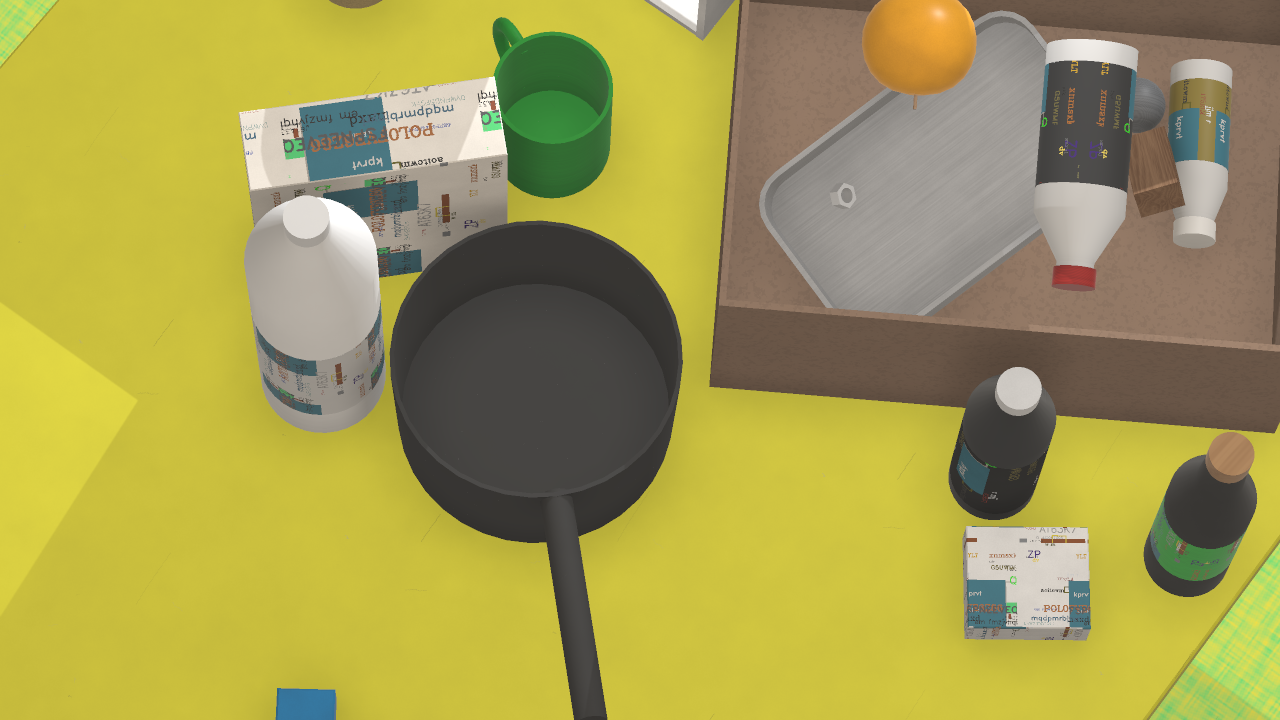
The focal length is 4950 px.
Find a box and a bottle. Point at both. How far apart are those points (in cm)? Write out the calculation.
Box: at (388, 164), depth ~ 332.2 cm
Bottle: at (316, 313), depth ~ 324.9 cm
Gap across the image ~ 11.0 cm
Depth gap = 332.2 - 324.9 = 7.3 cm
Straight-line distance = sqrt(gap across the image**2 + depth gap**2) = sqrt(11.0**2 + 7.3**2) = 13.2 cm
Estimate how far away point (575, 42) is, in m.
3.46
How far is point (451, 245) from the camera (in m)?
3.47
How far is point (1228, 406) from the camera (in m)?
3.44
